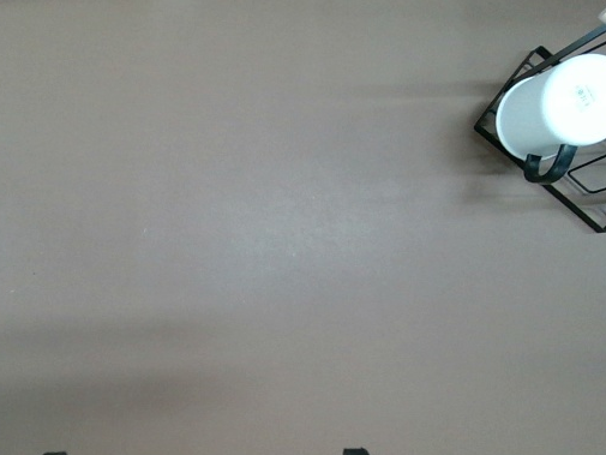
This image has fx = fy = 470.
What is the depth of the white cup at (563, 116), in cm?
45.8
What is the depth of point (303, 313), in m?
0.597
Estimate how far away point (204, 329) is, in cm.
59.4
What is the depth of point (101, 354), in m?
0.592
